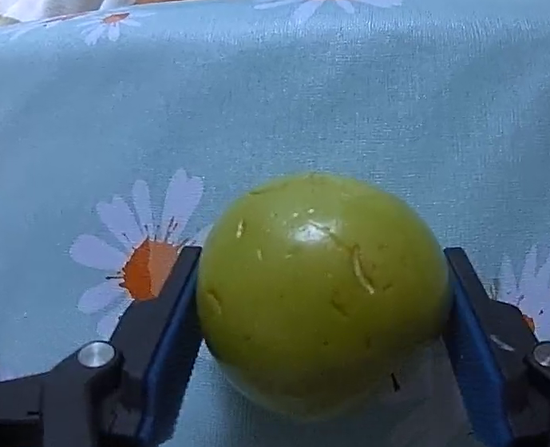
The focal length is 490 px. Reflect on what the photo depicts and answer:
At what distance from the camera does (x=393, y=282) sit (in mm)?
89

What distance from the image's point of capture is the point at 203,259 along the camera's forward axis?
107 mm

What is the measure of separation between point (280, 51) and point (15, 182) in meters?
0.11

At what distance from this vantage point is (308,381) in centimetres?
9.2

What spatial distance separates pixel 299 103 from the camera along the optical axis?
0.495 ft

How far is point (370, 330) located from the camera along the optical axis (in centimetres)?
8.8

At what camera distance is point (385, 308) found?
0.09m

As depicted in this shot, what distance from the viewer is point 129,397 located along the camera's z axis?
0.08 metres

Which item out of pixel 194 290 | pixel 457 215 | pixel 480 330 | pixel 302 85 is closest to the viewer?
pixel 480 330

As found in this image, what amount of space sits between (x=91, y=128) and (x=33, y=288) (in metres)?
0.06

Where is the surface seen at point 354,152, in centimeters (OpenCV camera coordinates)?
(2.4, -2.1, 14.3)

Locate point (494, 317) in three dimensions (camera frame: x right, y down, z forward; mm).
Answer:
(42, 20, 89)

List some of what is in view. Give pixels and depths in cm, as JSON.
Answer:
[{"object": "green apple", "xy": [322, 295], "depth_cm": 8.8}]

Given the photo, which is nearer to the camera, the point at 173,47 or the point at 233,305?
the point at 233,305

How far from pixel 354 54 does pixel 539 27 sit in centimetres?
6.5

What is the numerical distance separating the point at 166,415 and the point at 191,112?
104 millimetres

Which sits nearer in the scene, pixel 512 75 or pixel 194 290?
pixel 194 290

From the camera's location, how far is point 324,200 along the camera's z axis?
0.10 meters
